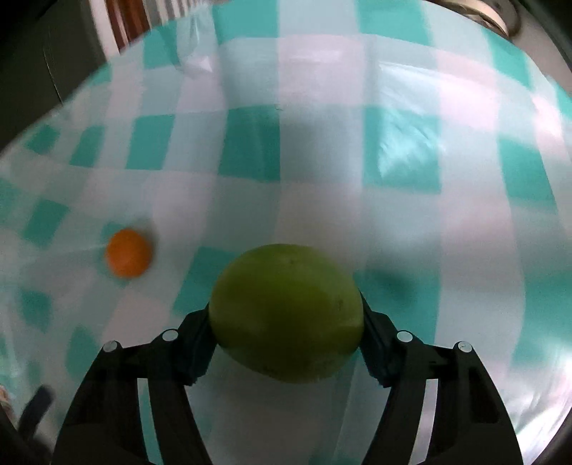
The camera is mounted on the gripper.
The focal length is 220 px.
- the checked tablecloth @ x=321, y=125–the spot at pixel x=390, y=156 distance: 5.3 centimeters
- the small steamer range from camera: can't see any small steamer
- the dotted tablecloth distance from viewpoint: dotted tablecloth not visible
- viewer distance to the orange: 13.5 centimeters
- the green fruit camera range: 7.0 centimeters
